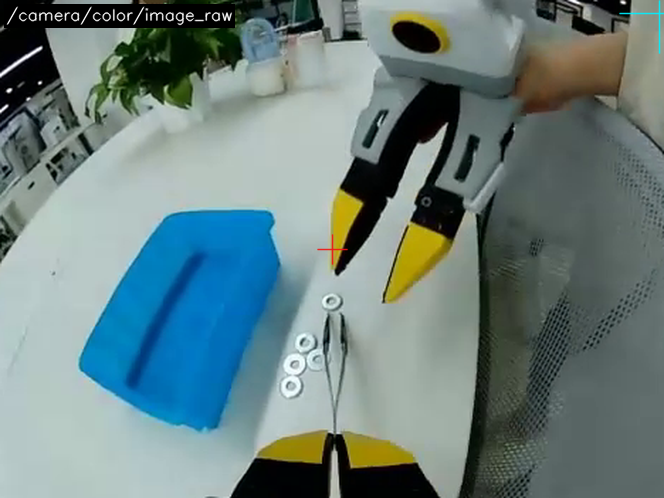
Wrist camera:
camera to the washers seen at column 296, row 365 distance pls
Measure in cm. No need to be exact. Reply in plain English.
The depth of the washers seen at column 296, row 365 is 20 cm.
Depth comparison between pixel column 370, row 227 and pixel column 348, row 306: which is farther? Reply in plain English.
Of pixel column 370, row 227 and pixel column 348, row 306, the more distant from the viewpoint is pixel column 348, row 306.
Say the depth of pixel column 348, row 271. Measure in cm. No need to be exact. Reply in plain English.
The depth at pixel column 348, row 271 is 25 cm.
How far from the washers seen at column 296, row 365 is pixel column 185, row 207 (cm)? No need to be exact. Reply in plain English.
A string stretched from pixel column 185, row 207 to the washers seen at column 296, row 365 would measure 27 cm.
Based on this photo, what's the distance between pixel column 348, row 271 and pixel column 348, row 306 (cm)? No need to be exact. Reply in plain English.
In the real scene, pixel column 348, row 271 and pixel column 348, row 306 are separated by 3 cm, point to point.
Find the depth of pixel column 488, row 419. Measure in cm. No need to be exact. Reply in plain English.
Pixel column 488, row 419 lies at roughly 16 cm from the camera.
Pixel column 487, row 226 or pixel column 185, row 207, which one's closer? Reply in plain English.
Measured from the camera, the closer of pixel column 185, row 207 and pixel column 487, row 226 is pixel column 487, row 226.
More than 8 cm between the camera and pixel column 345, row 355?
Yes.
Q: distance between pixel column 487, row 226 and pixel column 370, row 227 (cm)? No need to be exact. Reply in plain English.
The estimated distance from pixel column 370, row 227 to pixel column 487, row 226 is 15 cm.
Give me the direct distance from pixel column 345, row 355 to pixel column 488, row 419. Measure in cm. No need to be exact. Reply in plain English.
The distance of pixel column 345, row 355 from pixel column 488, row 419 is about 12 cm.
